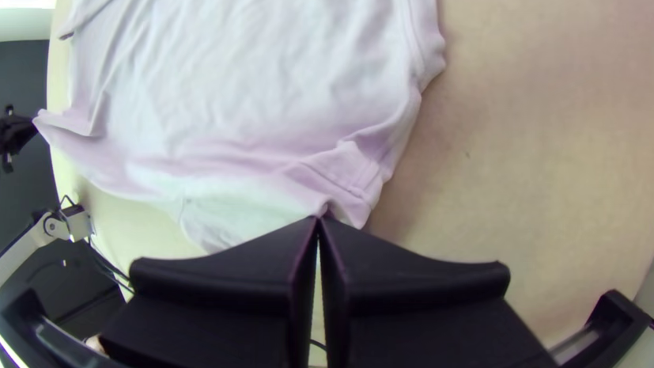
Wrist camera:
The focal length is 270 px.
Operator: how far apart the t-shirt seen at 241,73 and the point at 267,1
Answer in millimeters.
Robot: I'd say 64 mm.
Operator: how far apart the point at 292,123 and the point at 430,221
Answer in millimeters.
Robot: I'd say 124 mm.
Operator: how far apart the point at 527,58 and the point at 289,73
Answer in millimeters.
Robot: I'd say 174 mm.
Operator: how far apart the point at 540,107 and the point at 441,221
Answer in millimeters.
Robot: I'd say 112 mm.
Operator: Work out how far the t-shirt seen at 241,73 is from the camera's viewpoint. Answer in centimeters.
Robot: About 20.1 cm from the camera.
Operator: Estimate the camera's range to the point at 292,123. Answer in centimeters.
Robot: 18.8 cm from the camera.
